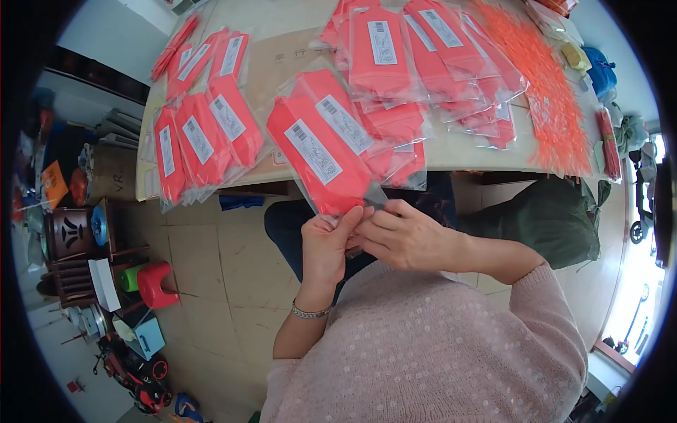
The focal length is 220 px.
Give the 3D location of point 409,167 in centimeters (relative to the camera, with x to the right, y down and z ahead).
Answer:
(8.7, -5.7, 26.5)

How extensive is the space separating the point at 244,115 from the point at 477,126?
1.145ft

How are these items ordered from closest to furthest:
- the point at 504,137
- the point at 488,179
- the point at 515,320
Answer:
the point at 515,320
the point at 504,137
the point at 488,179

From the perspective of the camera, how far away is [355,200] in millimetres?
270

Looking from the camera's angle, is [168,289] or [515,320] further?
[168,289]

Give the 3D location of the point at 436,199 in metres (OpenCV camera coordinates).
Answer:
(0.241, -0.032, 0.515)

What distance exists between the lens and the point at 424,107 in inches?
9.68

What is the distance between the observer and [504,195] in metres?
1.061

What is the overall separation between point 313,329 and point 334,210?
173mm

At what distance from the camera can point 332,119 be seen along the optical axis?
27.0 centimetres

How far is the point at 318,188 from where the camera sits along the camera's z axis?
27.1 centimetres

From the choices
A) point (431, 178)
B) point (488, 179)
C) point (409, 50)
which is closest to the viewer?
point (409, 50)

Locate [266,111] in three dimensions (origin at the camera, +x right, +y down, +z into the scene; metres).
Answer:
(-0.110, -0.147, 0.280)

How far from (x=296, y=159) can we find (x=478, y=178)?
1.210 m

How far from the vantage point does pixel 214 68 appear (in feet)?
0.941

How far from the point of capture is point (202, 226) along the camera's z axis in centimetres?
118.1

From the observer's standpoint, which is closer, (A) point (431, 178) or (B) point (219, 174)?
(B) point (219, 174)

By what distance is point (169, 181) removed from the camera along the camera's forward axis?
0.287m

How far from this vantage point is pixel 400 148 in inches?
10.25

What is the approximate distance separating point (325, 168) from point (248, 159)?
0.376ft

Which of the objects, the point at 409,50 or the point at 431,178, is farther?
the point at 431,178

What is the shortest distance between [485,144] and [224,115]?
0.404 meters

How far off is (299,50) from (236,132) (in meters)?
0.171
